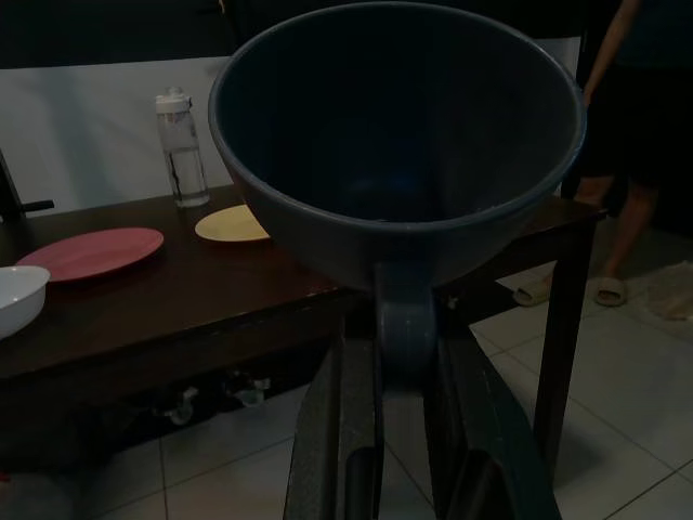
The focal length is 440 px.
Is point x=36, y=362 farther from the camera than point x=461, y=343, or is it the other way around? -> In this photo, of point x=36, y=362 and point x=461, y=343, the more distant one is point x=36, y=362.
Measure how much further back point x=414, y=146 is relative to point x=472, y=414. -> The distance from the camera to point x=414, y=146 exceeds that to point x=472, y=414 by 3.7 inches.
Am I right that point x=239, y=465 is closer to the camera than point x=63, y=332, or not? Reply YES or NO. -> NO
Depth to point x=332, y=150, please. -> The z-distance from the camera to point x=332, y=150 is 6.4 inches.
